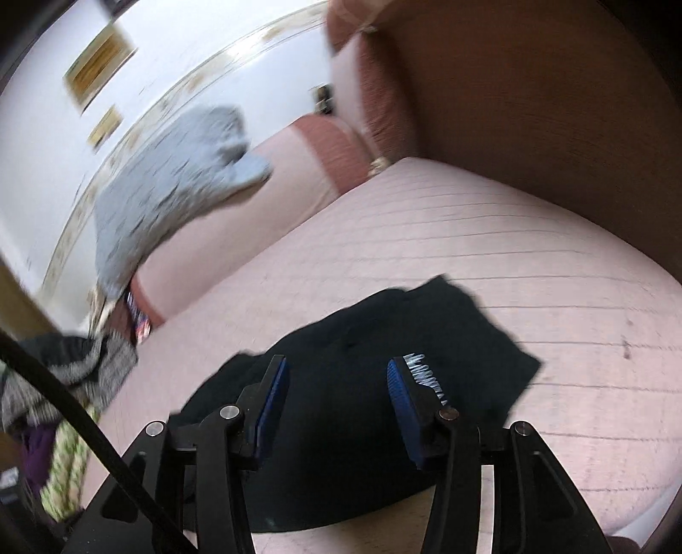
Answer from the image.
Point (114,291) — depth in cm?
65.2 cm.
Range to point (166,244) in cm?
63.1 cm.
How much distance separates the camera from point (274,100) in cm?
68.4 cm.
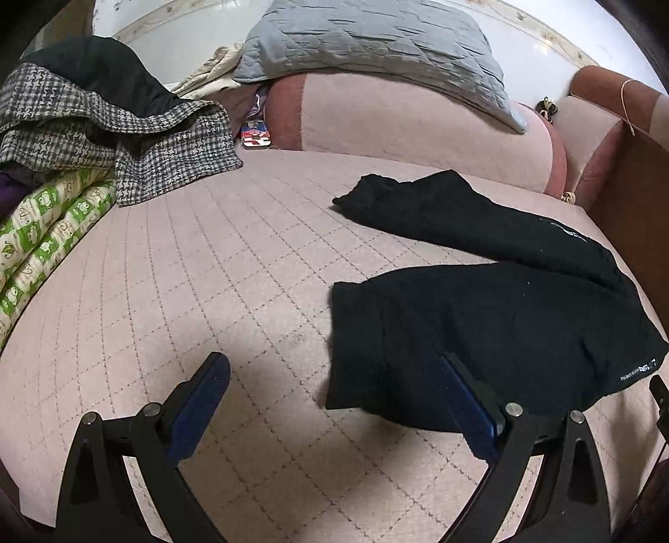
Point (281,105) — depth in cm?
46.7 cm.
Range to point (248,280) in cm?
22.1 cm.
How much distance separates the camera from point (267,127) in cm?
50.6 cm.
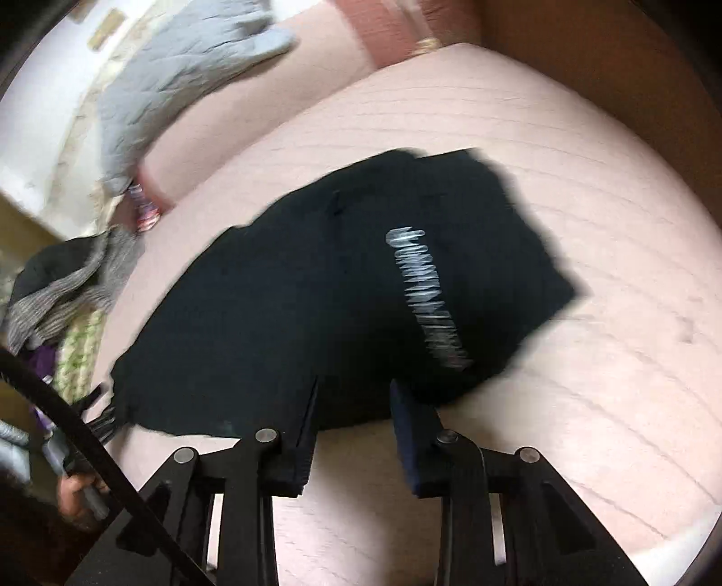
Point (473,409) — depth in cm?
13.5 cm.
Range to point (475,459) in cm?
6.4 cm.
How much distance separates the camera from point (526,124) in cm?
20.8 cm.
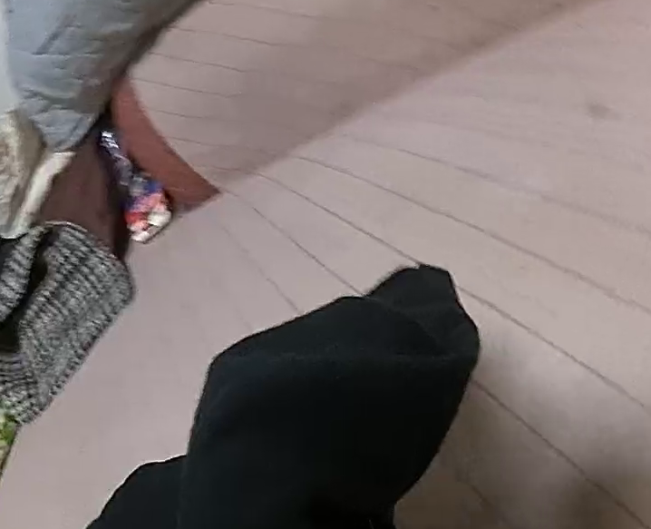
Point (610,145) — depth in cm?
27.7 cm.
Range to point (77,381) in cm?
59.3 cm.
How much distance separates the camera from point (238,43) in cm?
53.9 cm.
